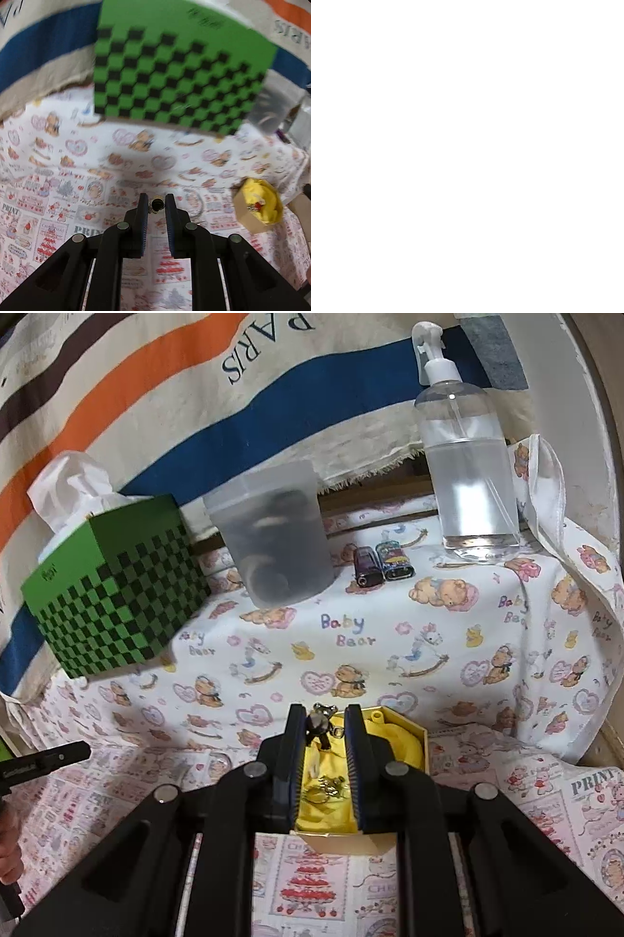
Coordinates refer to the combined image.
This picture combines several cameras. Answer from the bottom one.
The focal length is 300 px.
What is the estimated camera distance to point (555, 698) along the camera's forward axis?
210 millimetres

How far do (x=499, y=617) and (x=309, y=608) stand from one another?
0.14 m

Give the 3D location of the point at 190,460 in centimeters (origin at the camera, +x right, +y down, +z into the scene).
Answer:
(-12.6, -17.1, 25.2)

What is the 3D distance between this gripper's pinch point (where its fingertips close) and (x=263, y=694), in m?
0.14

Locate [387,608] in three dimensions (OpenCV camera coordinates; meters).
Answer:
(0.052, -0.011, 0.196)

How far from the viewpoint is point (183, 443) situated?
0.24m

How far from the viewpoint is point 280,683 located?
247 mm

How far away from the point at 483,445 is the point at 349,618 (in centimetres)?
17.4

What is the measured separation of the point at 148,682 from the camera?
26.7 cm

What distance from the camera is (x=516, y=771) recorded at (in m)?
0.17

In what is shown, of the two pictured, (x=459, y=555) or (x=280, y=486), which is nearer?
(x=280, y=486)

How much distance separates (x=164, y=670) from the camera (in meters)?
0.26

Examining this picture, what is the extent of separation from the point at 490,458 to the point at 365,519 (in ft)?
0.46

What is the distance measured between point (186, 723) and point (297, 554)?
0.707ft

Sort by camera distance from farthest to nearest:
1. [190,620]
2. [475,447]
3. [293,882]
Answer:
[190,620], [475,447], [293,882]

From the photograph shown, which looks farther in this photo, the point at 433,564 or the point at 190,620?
the point at 190,620

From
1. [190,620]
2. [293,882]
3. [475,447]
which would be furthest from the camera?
[190,620]

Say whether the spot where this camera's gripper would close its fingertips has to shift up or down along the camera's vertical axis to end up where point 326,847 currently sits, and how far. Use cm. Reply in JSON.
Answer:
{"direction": "down", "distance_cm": 10.9}

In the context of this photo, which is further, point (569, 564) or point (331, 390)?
point (331, 390)

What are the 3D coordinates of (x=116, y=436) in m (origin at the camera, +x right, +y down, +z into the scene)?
(-0.221, -0.212, 0.222)

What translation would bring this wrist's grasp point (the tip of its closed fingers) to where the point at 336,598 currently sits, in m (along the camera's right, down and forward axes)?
(0.012, -0.061, 0.084)

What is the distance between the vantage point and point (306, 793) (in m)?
0.21

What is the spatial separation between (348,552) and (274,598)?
3.89 inches

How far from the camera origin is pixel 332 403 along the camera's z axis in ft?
0.63

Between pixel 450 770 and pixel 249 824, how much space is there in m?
0.21

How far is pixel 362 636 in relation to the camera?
205mm

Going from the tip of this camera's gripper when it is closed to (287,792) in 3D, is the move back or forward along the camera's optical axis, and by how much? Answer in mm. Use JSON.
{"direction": "back", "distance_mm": 59}
